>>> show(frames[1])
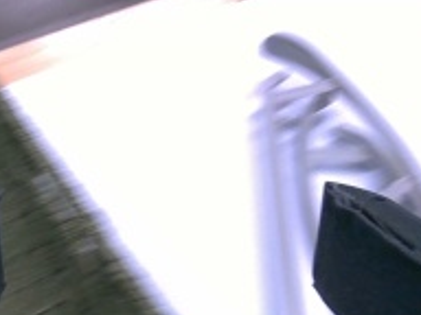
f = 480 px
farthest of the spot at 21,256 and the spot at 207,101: the spot at 207,101
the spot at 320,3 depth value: 574 mm
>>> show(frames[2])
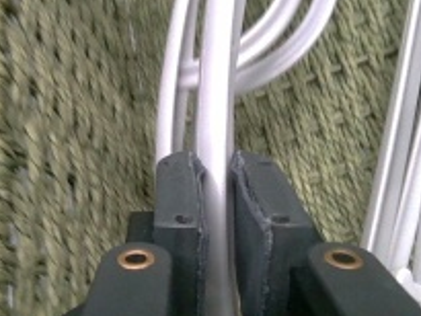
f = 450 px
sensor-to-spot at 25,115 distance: 122 mm
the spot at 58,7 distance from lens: 168 mm
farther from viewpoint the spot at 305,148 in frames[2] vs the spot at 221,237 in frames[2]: the spot at 305,148 in frames[2]
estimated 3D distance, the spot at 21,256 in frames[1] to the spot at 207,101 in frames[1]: 215 mm
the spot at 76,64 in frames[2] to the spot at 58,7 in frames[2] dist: 24 mm
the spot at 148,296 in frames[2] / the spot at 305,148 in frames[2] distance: 155 mm
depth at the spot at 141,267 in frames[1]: 295 mm
